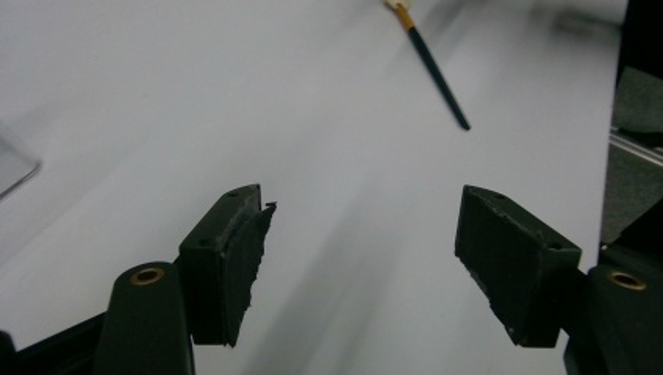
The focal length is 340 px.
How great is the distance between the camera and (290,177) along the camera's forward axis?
0.682 ft

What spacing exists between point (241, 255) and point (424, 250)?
13.7 cm

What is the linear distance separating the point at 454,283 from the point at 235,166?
144 mm

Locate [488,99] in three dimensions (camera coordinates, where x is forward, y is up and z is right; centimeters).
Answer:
(26.1, 6.8, 12.1)

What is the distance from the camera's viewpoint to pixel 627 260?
312mm

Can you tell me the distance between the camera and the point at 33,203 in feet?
0.599

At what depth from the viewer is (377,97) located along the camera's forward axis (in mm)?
249

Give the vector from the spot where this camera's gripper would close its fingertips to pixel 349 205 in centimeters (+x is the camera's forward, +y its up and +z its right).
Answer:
(8.9, -0.3, 0.1)

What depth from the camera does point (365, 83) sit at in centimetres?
25.5

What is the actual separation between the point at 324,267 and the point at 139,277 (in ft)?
0.399

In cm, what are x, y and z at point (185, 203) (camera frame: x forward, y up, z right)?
(19.2, -0.9, -8.3)

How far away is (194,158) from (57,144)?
8.2 cm

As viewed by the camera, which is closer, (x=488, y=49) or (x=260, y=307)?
(x=260, y=307)

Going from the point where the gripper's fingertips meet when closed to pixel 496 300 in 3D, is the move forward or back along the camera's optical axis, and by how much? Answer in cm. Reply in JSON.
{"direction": "back", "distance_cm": 3.1}

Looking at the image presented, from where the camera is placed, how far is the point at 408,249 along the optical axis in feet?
0.633

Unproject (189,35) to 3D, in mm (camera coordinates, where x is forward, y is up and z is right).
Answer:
(262, 119, -110)

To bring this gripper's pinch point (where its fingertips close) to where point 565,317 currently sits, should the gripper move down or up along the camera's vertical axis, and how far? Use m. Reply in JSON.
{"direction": "down", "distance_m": 0.020}

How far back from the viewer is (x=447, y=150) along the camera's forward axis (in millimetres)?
231

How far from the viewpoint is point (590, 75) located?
29.0 centimetres

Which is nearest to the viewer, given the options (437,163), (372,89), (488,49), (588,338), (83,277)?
(588,338)

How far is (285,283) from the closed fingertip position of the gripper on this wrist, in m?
0.083

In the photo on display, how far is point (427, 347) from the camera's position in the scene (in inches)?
6.60

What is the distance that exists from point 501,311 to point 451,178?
0.148m

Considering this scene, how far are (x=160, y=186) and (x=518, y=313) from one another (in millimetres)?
187

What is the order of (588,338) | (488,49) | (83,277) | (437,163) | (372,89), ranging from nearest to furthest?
(588,338), (83,277), (437,163), (372,89), (488,49)

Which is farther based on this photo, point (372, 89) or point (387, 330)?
point (372, 89)
